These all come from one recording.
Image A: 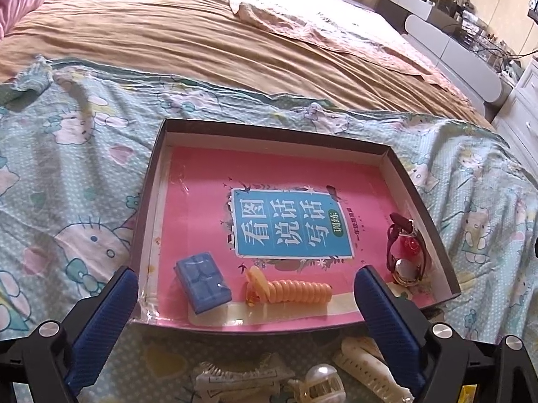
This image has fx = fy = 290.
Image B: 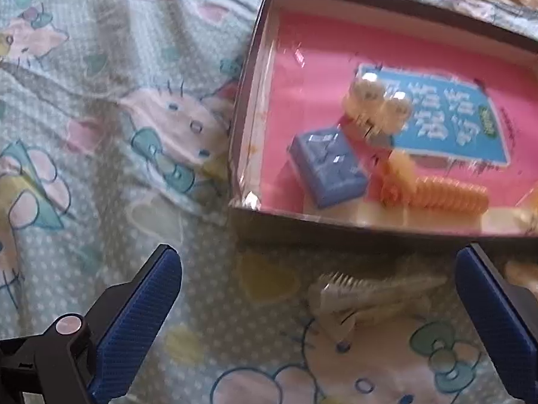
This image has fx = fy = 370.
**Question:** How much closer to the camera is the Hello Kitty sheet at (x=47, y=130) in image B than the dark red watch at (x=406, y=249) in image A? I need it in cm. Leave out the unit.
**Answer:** 9.0

